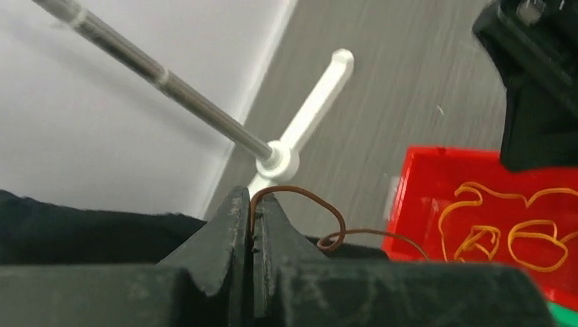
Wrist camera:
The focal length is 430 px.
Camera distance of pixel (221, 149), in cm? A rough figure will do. 72 centimetres
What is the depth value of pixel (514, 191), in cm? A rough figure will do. 44 centimetres
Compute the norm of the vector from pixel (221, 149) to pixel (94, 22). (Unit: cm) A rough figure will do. 38 centimetres
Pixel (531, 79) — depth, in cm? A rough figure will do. 22 centimetres
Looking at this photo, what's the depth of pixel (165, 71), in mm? 416 millimetres
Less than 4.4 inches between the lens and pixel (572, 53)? No
